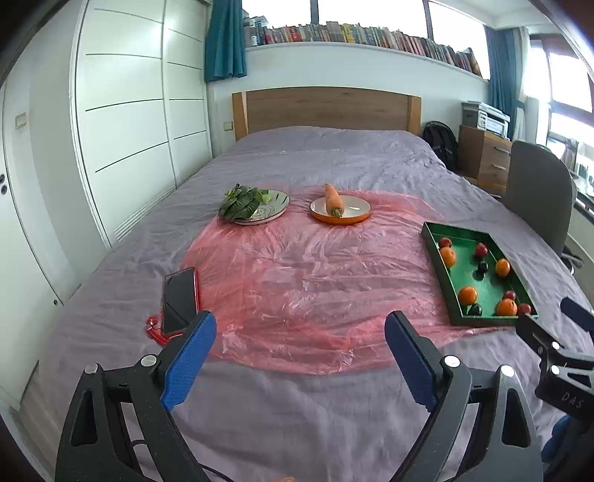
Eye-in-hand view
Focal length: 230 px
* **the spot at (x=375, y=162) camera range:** 1.056 metres.
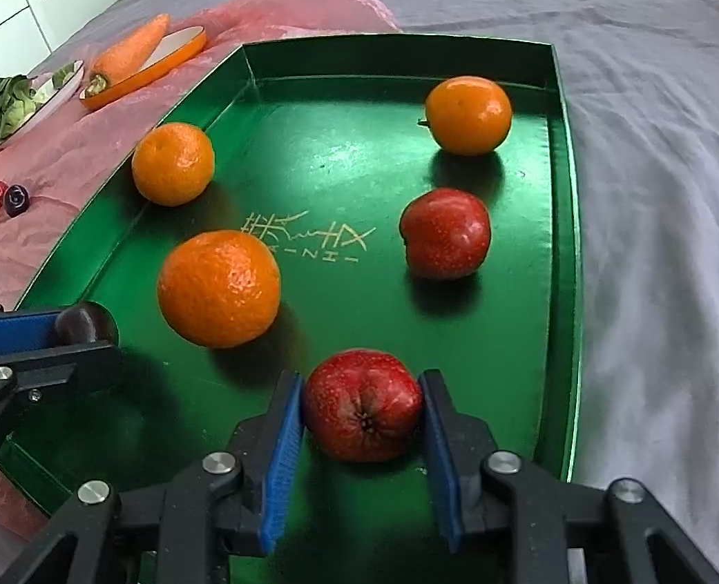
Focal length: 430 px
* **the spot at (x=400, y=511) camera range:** 0.112 metres.
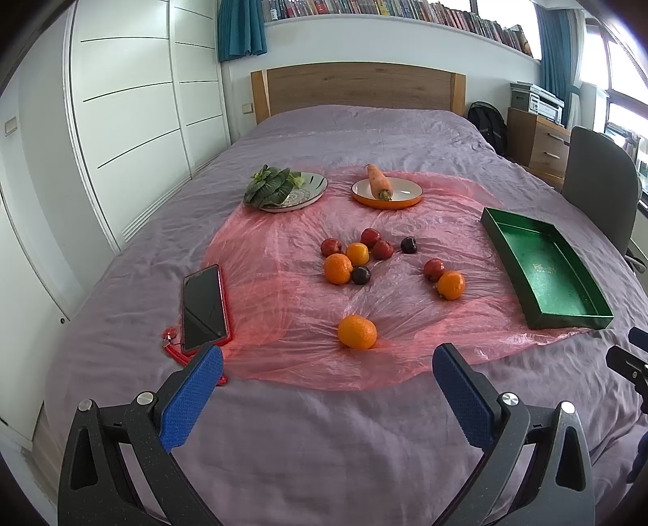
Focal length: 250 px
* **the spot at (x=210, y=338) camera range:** 0.291 metres.
